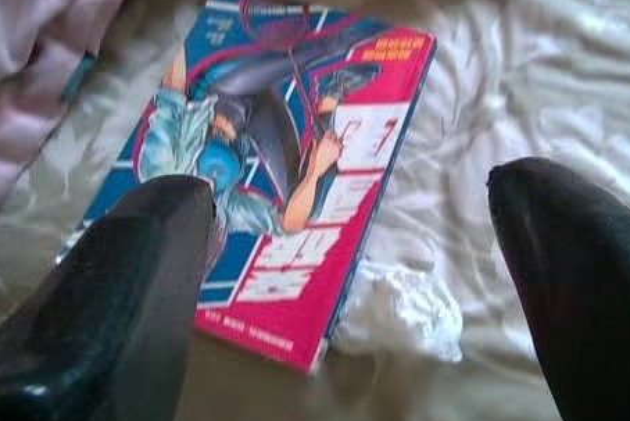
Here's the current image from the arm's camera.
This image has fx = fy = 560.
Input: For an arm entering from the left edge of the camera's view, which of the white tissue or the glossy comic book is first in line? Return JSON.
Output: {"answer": "the glossy comic book"}
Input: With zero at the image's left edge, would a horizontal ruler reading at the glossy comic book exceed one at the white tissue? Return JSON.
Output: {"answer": "no"}
